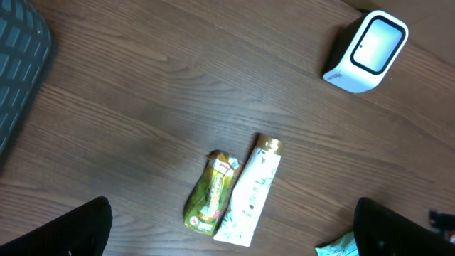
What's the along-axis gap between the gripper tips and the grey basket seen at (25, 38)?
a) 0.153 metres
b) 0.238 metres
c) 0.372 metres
b) 0.238 metres
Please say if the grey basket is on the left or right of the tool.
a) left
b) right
a) left
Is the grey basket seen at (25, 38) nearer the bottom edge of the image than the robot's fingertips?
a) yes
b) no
b) no
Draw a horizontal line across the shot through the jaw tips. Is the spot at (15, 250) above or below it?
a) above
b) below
b) below
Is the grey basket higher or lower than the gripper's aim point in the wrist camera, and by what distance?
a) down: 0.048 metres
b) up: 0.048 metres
b) up: 0.048 metres
